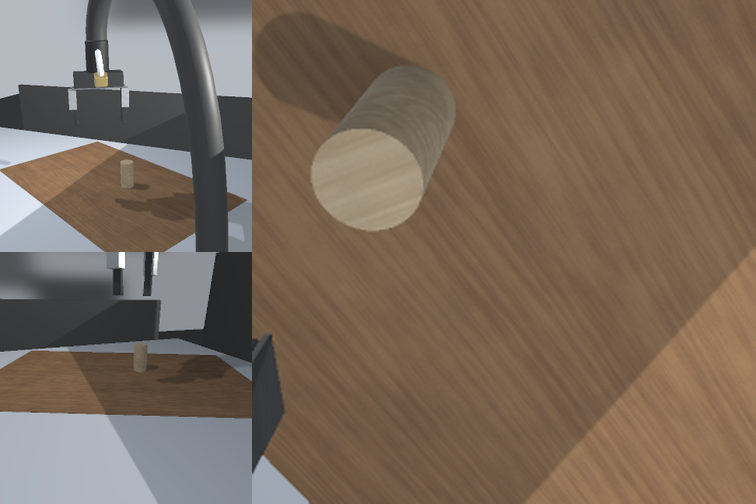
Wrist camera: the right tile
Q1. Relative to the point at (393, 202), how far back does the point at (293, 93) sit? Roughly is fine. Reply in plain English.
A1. Roughly 6 centimeters.

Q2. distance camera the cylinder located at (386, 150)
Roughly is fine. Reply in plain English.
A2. 25 centimeters or so.

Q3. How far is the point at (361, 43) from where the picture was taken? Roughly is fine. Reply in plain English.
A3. About 31 centimeters.

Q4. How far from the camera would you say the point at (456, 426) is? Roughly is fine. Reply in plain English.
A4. The camera is 39 centimeters from the point at (456, 426).

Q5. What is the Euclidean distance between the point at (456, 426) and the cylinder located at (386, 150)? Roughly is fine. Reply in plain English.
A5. Around 18 centimeters, point to point.

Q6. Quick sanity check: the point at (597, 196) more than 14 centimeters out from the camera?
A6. Yep.

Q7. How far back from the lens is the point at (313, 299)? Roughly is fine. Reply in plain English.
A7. The camera is 36 centimeters from the point at (313, 299).

